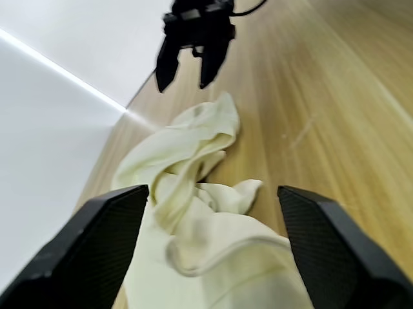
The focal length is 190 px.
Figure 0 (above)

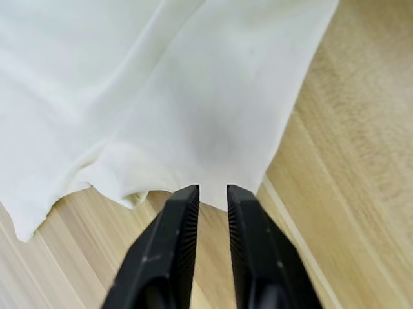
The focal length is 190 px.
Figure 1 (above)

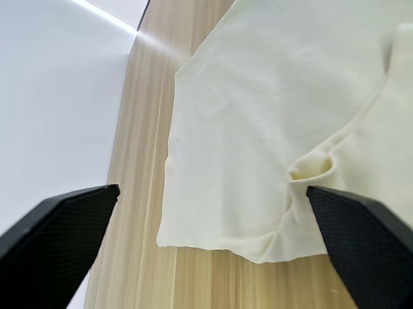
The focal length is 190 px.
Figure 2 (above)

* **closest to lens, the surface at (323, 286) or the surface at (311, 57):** the surface at (323, 286)
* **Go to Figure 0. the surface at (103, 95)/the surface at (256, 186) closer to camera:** the surface at (256, 186)
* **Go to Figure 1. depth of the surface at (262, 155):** 0.106m
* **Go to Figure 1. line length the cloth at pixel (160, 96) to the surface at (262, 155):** 0.071m
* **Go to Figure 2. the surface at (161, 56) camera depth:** 0.466m
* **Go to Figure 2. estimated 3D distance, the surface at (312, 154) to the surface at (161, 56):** 0.473m
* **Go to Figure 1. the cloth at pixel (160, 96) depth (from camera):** 0.120m
